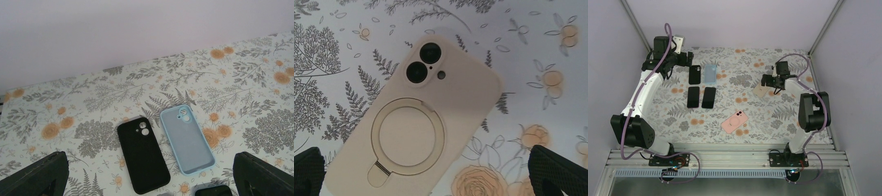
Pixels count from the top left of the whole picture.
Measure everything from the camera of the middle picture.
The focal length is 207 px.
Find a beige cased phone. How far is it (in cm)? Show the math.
Location: (420, 123)
Opposite edges: (372, 104), (453, 160)
Size in pixels = √((453 - 372)² + (160 - 104)²) = 98 px
Physical size ≈ 7.5 cm
Distance = focal length · physical size / size in pixels = 207 · 7.5 / 98 = 15.8 cm
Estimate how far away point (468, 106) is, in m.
0.15
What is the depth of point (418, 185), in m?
0.15
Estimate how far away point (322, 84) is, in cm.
18.7
